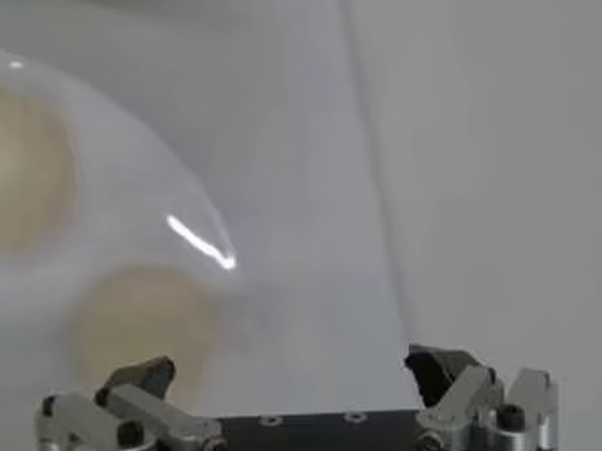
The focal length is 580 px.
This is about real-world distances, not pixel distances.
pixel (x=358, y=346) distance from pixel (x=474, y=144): 20 centimetres
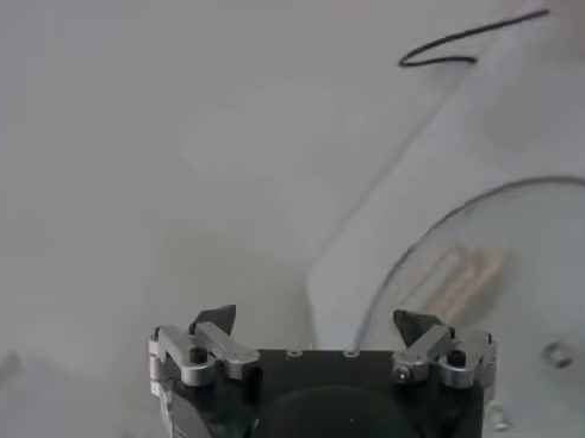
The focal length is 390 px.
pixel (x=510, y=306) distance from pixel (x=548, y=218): 8 centimetres
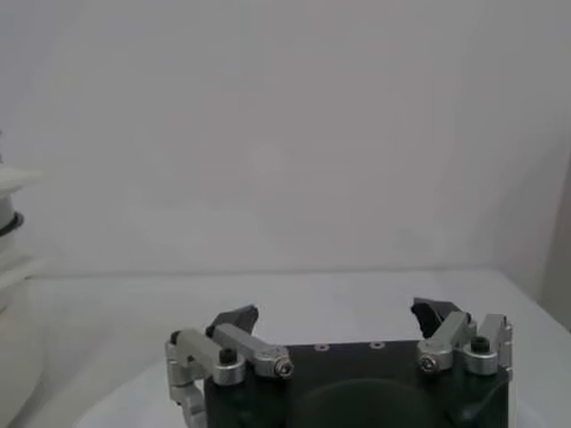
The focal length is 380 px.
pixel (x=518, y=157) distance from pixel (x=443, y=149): 10 centimetres
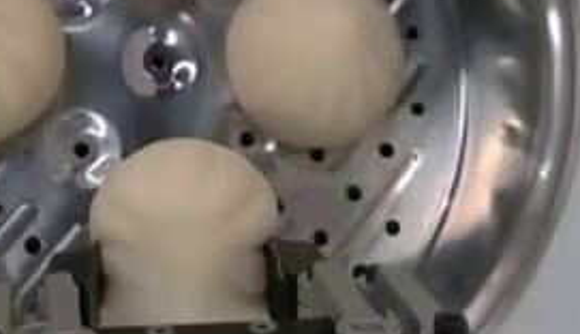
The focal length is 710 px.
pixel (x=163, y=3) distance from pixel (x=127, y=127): 6 centimetres
